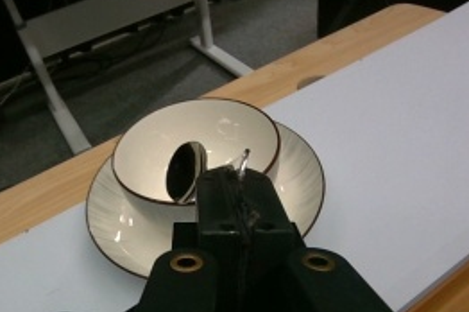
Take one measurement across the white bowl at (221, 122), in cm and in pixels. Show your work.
True size ≈ 11.6 cm
Edges: (114, 172), (271, 120)
Apparent size = √((271 - 114)² + (172 - 120)²) = 165 px
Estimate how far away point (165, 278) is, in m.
0.070
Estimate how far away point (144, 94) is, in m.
1.717
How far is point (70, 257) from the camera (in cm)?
30.9
